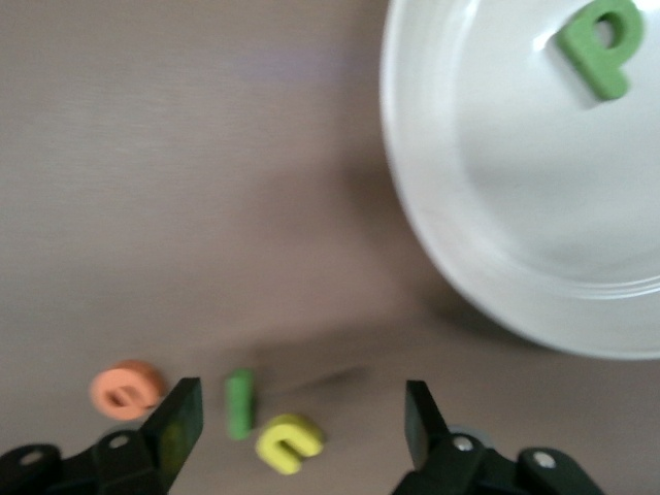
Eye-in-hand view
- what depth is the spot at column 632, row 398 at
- 0.184m
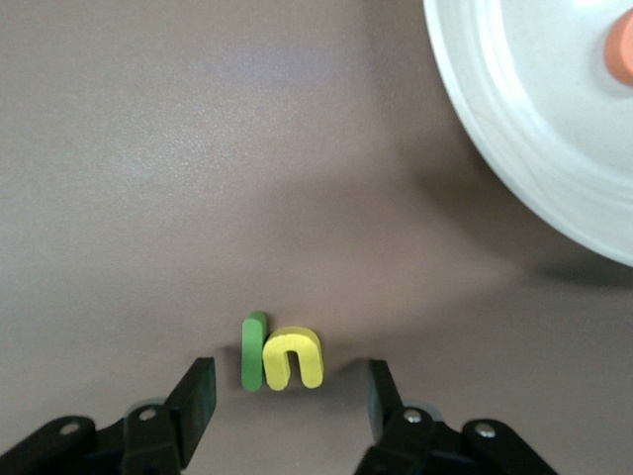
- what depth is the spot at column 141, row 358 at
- 0.166m
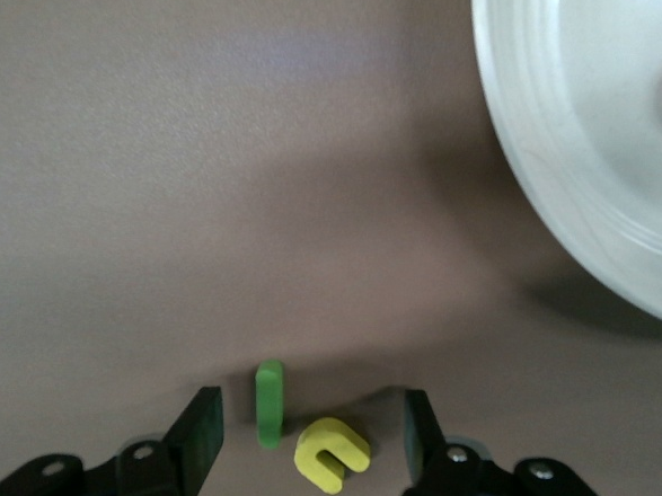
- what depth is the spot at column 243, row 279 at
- 0.152m
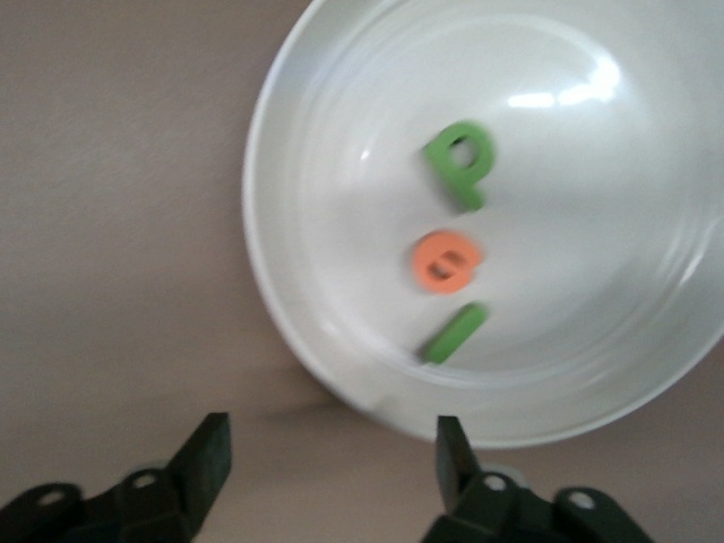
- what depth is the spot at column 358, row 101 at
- 0.166m
